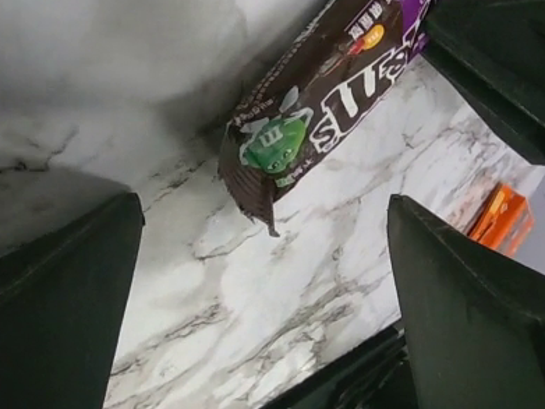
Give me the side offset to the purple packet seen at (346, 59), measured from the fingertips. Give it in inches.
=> Probably 1.0 inches to the right.
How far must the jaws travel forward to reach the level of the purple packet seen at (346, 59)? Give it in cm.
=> About 3.9 centimeters, forward only.
